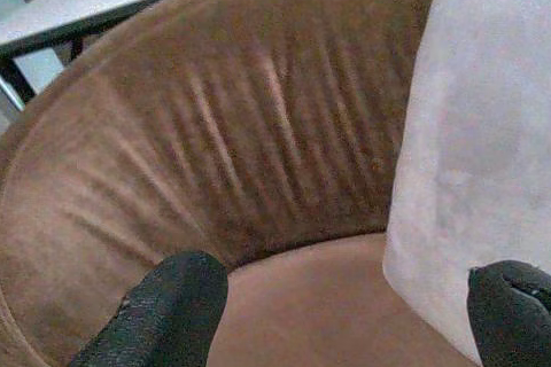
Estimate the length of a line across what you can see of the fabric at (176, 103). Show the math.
True size ≈ 38.4 cm
Edge pixels: (135, 17), (251, 260)
Apparent size = sqrt((251 - 135)^2 + (260 - 17)^2) = 269 px
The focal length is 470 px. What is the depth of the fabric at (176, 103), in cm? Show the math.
Depth = focal length * true size / apparent size = 470 * 38.4 / 269 = 67.1 cm
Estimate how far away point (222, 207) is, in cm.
67.6
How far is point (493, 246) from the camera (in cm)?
39.3
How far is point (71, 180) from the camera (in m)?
0.590
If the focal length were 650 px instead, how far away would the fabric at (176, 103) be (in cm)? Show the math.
Depth = focal length * true size / apparent size = 650 * 38.4 / 269 = 92.8 cm
